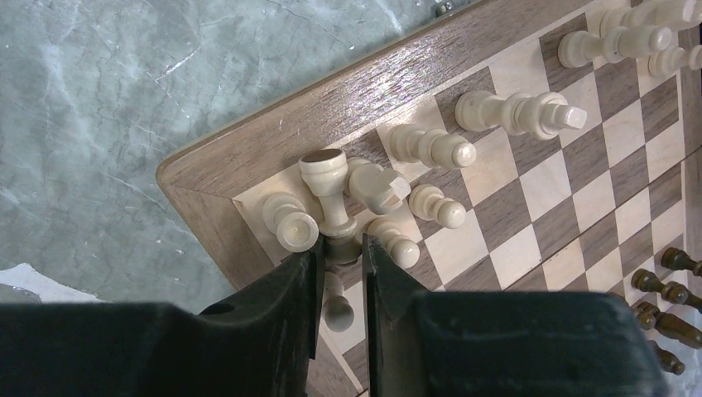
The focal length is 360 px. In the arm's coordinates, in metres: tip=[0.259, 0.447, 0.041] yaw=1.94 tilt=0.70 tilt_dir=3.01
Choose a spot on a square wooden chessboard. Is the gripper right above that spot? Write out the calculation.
Square wooden chessboard: pixel (581, 200)
Spot straight below the gripper: (343, 241)
Offset right in the image: about 0.148 m
Offset up in the image: about 0.001 m
Image right, in the arm's axes = (cos(yaw), sin(yaw)) = (cos(1.94), sin(1.94)) = (-0.361, 0.933)
Image up, in the arm's axes = (-sin(yaw), cos(yaw)) = (-0.933, -0.361)
Move = offset right * image right + offset up * image up = 0.148 * (-0.361, 0.933) + 0.001 * (-0.933, -0.361) = (-0.054, 0.138) m
New position = tip + move = (0.259, 0.447) + (-0.054, 0.138) = (0.205, 0.585) m
Length of the move = sqrt((-0.054)^2 + 0.138^2) = 0.148 m
Lined up (within 0.02 m)? 0.148 >= 0.02, so no
